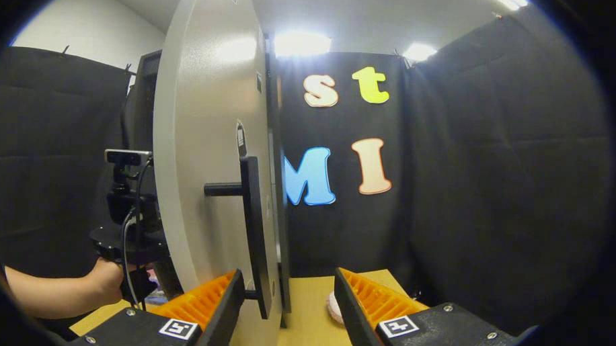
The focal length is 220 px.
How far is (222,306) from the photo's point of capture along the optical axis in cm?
8.7

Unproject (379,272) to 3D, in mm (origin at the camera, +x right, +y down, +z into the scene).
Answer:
(330, 497, 826)

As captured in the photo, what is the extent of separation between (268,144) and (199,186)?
0.994ft

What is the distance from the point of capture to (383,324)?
0.211 feet

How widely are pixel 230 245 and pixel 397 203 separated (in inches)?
37.16

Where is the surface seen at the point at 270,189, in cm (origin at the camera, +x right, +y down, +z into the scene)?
(-7.3, 3.6, 41.5)

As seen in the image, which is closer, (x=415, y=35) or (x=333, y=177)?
(x=333, y=177)

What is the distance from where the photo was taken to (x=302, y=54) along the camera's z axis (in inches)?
41.51

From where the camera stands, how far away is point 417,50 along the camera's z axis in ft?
3.839

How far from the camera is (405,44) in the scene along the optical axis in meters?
1.180

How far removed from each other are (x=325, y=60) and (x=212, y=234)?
1217mm

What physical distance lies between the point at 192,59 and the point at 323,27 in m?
1.567

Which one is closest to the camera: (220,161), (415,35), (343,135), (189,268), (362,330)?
(362,330)

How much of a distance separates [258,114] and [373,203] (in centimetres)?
78.1

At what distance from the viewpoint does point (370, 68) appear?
1078 mm

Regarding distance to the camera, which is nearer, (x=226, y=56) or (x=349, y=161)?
(x=226, y=56)

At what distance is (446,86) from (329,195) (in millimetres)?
856

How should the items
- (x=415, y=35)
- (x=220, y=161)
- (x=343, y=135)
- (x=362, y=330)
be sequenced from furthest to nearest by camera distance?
(x=415, y=35) → (x=343, y=135) → (x=220, y=161) → (x=362, y=330)

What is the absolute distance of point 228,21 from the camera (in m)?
0.176

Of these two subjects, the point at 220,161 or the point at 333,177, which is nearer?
the point at 220,161

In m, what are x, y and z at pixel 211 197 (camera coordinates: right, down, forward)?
(-0.070, 0.020, 0.145)

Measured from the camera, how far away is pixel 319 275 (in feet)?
2.983

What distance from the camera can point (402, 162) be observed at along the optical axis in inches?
39.03
